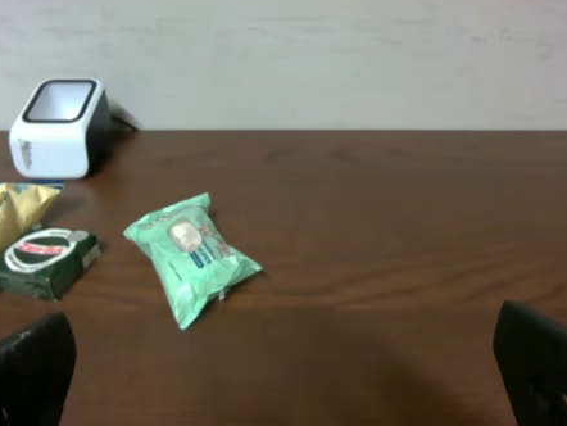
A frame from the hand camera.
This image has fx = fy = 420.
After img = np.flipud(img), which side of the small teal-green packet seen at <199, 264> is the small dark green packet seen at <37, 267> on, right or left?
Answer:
Left
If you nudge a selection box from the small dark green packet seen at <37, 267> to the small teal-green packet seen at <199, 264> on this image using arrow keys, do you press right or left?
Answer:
Right
